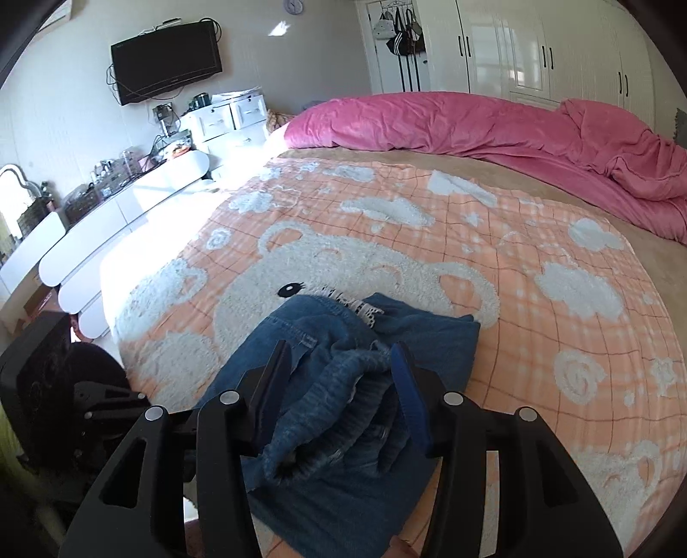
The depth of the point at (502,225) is 0.345 m.
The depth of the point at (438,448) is 0.059 m.
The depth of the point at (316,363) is 0.177 m.
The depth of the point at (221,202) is 0.603 m.
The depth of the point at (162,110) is 1.122 m.
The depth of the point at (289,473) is 0.134 m.
